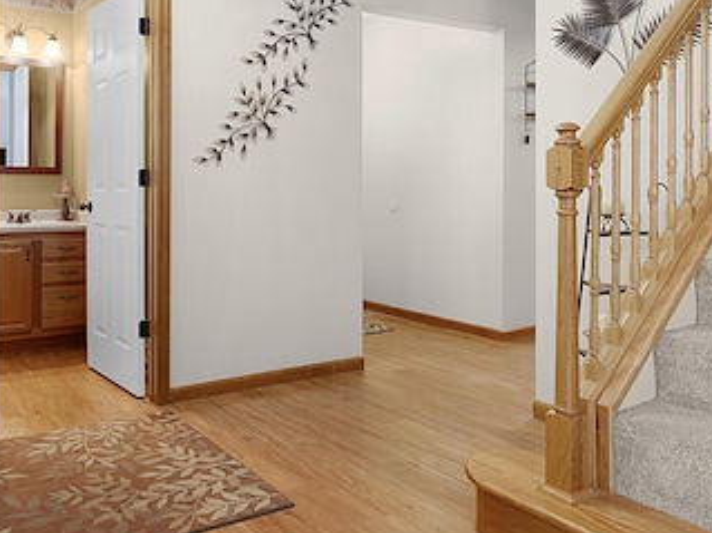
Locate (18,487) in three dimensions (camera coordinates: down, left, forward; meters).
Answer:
(0.78, 1.20, 2.46)

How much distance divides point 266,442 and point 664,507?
5.02 ft

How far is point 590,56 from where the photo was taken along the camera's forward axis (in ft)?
10.4

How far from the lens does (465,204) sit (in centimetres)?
523

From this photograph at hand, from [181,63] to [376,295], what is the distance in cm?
316

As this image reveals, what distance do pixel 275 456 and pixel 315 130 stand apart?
6.00ft

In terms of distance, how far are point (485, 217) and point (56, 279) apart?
2935 millimetres

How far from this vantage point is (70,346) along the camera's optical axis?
15.0 ft

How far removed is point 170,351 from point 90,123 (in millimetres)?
1468

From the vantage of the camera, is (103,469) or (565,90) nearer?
(103,469)

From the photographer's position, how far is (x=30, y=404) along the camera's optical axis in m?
3.35

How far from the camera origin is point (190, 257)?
11.5 ft

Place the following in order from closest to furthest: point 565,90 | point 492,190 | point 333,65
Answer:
1. point 565,90
2. point 333,65
3. point 492,190

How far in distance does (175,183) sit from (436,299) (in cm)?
267

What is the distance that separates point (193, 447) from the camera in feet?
9.59

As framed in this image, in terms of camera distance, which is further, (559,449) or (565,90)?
(565,90)

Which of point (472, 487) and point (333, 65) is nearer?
point (472, 487)

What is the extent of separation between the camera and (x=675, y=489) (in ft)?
6.73

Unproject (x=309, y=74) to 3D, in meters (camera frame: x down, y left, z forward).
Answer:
(-1.07, 0.27, 3.84)

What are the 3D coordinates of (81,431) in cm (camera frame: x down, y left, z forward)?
(72, 121, 303)

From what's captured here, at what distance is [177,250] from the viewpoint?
11.3ft

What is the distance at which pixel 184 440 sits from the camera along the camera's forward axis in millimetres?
2988

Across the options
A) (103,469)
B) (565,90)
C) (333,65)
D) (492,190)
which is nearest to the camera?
(103,469)
